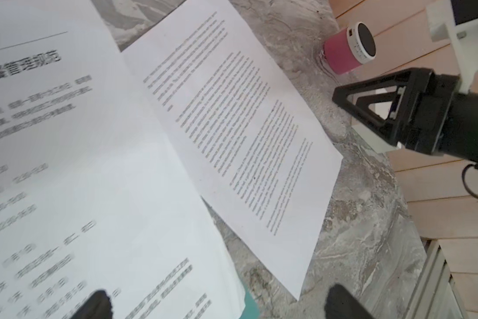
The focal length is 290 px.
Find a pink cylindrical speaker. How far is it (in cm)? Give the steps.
Position in the image: (347, 52)
Edges: (338, 33), (359, 65)
Size in the image = √((359 - 338)² + (65 - 33)²) = 38 px
Real size ≈ 5.9 cm
Distance from the camera = focal length × real size / size in the image = 290 × 5.9 / 38 = 45.0 cm
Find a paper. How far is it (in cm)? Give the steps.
Position in the image: (260, 156)
Edges: (159, 22), (318, 235)
Size in the image = √((318 - 159)² + (235 - 22)²) = 266 px
Real size ≈ 29.6 cm
Distance from the camera = focal length × real size / size in the image = 290 × 29.6 / 266 = 32.3 cm
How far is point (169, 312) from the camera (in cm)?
23.1
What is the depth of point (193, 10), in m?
0.329
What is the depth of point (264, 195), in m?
0.326
